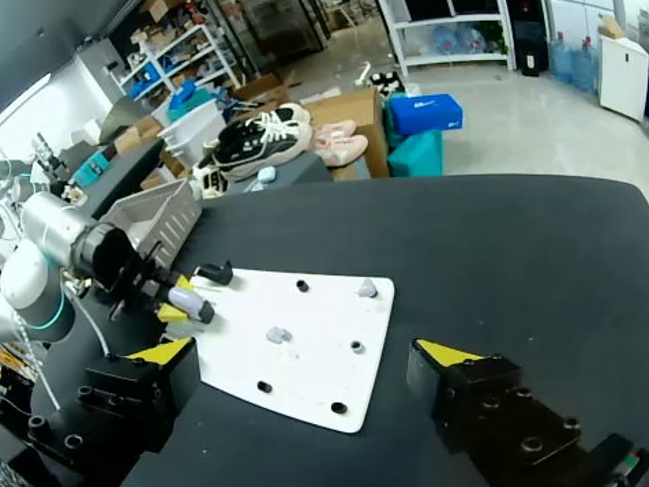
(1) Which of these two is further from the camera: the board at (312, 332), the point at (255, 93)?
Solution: The point at (255, 93)
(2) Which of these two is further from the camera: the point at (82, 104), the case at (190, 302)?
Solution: The point at (82, 104)
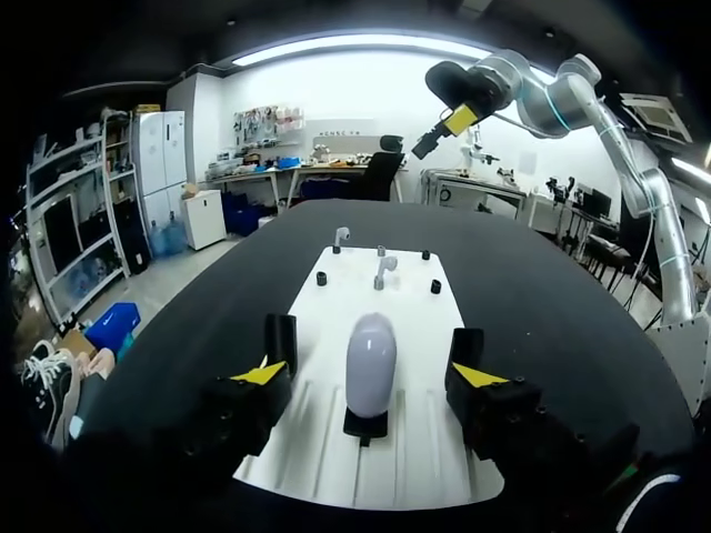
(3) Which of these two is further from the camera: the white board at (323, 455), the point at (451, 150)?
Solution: The point at (451, 150)
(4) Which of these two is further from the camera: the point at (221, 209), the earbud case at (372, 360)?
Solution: The point at (221, 209)
